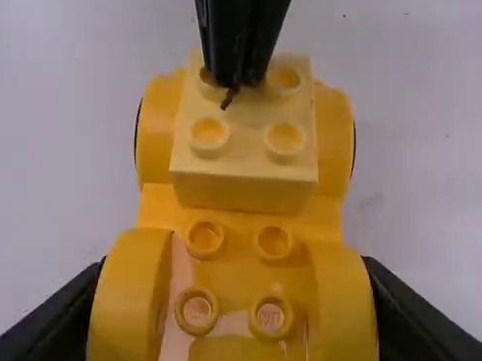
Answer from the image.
**Question:** Starting from the current fingertip position, how should the arm move in the gripper frame to reach the yellow build seen at 157,137?
**Answer:** Left: 0.019 meters / up: 0.032 meters / forward: 0.015 meters.

